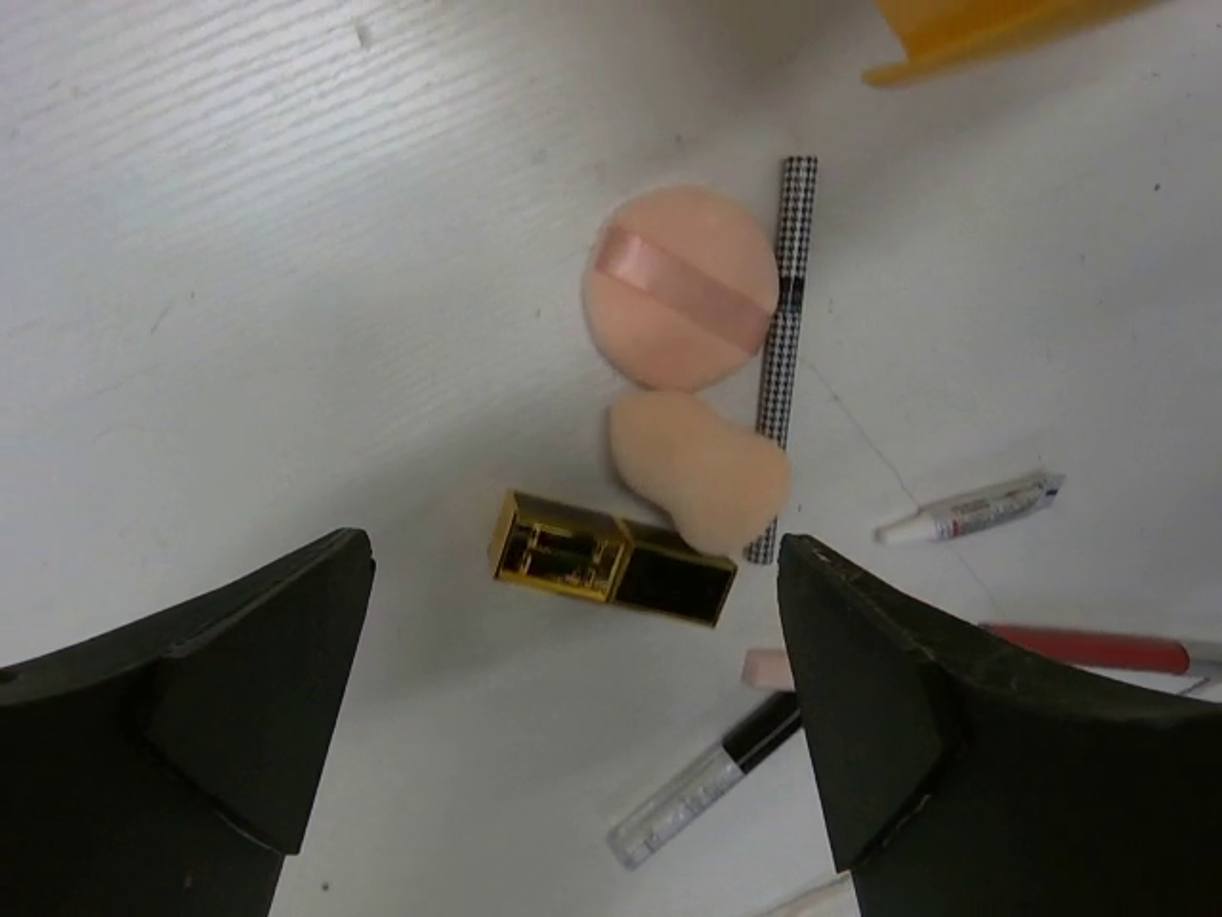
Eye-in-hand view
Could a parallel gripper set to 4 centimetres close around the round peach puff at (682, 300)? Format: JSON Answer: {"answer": false}
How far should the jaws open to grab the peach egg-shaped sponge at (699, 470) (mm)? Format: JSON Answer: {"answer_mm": 34}
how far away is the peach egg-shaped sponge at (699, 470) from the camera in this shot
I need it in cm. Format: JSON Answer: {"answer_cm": 21.8}
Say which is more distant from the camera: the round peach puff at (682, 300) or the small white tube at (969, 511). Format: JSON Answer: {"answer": "small white tube"}
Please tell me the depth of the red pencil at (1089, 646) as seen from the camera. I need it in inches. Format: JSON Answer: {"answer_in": 11.6}
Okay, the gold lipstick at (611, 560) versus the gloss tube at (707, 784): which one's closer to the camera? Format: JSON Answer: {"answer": "gold lipstick"}
